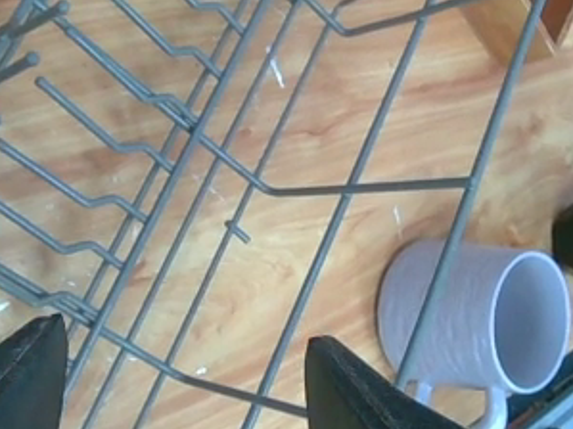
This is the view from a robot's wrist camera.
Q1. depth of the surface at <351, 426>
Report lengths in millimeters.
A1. 101 mm

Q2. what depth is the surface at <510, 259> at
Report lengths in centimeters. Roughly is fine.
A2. 48 cm

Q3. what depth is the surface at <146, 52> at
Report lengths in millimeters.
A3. 397 mm

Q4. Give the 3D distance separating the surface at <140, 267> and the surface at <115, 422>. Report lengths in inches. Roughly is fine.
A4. 3 in

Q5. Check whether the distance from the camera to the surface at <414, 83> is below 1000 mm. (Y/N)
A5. Y

